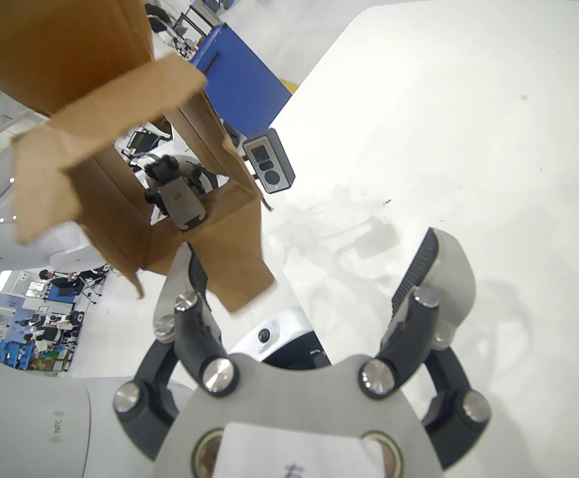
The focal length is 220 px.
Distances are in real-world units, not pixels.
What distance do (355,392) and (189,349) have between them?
0.051 m

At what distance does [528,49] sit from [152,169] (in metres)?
0.479

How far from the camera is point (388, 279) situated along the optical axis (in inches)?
11.01

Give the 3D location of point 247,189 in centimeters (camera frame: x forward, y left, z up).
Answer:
(14.3, 3.3, 2.6)

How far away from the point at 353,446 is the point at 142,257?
0.135 meters

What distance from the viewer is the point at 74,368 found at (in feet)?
12.214

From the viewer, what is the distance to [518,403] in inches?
6.73

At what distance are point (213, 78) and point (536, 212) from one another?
1.498m

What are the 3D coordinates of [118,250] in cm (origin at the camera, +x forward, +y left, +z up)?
(10.1, 8.9, -1.1)

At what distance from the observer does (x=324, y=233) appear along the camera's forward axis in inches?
14.61

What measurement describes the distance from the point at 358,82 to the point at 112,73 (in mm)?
482

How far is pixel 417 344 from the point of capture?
61 millimetres

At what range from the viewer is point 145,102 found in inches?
3.04

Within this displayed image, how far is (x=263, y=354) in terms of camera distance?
71.2 centimetres

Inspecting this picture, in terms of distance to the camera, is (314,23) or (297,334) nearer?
(297,334)

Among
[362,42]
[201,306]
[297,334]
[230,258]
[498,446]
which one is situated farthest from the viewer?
[297,334]

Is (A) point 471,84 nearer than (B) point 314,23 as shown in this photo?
Yes

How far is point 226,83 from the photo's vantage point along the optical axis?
1.251 m

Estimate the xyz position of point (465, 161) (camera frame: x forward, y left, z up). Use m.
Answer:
(0.272, -0.211, 0.085)

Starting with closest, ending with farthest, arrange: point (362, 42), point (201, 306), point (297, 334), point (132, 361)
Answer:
point (201, 306) → point (362, 42) → point (297, 334) → point (132, 361)

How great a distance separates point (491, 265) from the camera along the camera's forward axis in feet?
0.725

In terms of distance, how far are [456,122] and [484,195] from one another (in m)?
0.121

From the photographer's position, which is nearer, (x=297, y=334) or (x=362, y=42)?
(x=362, y=42)
